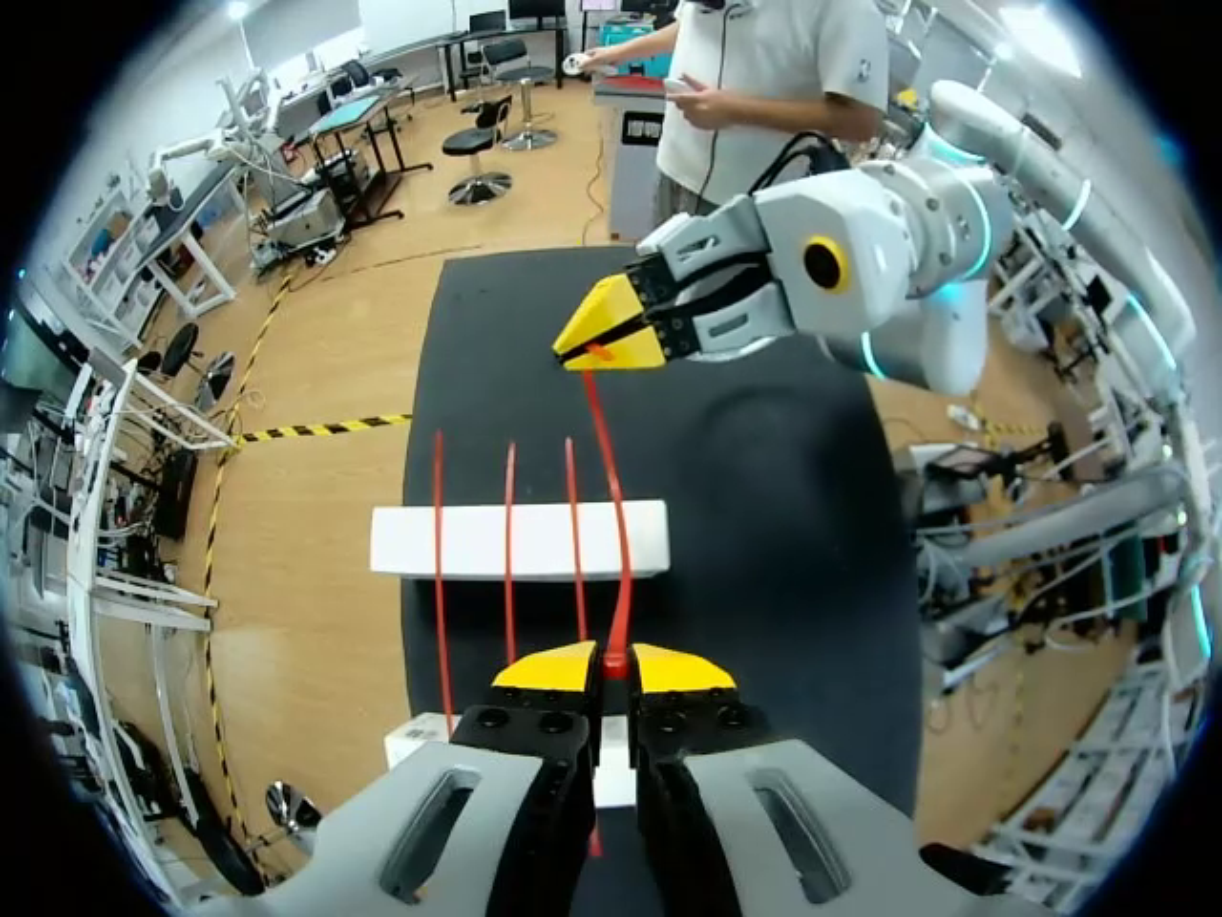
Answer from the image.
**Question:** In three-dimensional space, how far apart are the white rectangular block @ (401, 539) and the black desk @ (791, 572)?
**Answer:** 43.4 centimetres

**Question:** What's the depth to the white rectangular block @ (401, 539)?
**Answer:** 32.9 centimetres

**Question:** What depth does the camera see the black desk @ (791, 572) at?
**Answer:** 45.6 centimetres

